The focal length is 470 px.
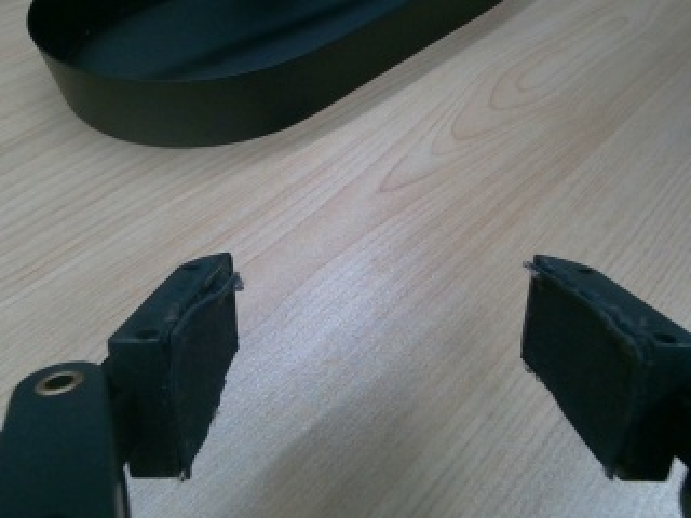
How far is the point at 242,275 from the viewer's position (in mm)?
155

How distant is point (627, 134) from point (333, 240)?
0.140 meters

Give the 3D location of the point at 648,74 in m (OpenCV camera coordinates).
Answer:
(0.150, -0.091, 0.232)

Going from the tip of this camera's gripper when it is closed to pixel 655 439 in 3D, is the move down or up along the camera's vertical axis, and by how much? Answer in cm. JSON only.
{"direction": "down", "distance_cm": 2.0}

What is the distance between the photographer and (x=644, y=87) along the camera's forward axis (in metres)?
0.225

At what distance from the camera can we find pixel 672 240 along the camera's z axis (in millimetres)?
166

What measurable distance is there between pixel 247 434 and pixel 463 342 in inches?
2.65

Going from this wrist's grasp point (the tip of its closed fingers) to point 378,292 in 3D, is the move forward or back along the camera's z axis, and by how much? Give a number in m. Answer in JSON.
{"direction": "forward", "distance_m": 0.039}

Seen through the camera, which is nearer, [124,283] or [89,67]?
[124,283]

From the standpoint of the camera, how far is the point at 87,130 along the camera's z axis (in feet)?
0.660

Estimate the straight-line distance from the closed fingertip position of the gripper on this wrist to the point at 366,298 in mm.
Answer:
38

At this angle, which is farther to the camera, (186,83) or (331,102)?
(331,102)

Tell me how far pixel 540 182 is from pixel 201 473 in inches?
6.14

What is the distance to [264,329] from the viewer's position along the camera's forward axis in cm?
14.3

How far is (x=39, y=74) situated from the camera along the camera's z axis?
22.8cm

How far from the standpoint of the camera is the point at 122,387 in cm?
6.8

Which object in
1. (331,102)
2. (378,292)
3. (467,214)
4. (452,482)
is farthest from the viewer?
(331,102)

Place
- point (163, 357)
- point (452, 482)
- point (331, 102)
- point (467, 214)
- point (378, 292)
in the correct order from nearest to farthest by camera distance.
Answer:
1. point (163, 357)
2. point (452, 482)
3. point (378, 292)
4. point (467, 214)
5. point (331, 102)

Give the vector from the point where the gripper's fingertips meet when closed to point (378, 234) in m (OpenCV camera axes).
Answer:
(0.004, -0.015, 0.054)

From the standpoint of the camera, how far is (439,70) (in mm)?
234

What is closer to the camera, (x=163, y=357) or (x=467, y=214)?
(x=163, y=357)

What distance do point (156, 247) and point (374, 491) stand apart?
10.7 cm

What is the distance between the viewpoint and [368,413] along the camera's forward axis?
127mm

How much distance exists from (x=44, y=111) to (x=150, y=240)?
0.337 ft

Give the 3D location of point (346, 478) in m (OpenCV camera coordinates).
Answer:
(0.000, 0.055, 0.117)

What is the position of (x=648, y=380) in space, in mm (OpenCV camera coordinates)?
(43, 17, 66)

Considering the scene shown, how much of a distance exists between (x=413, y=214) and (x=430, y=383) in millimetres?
65
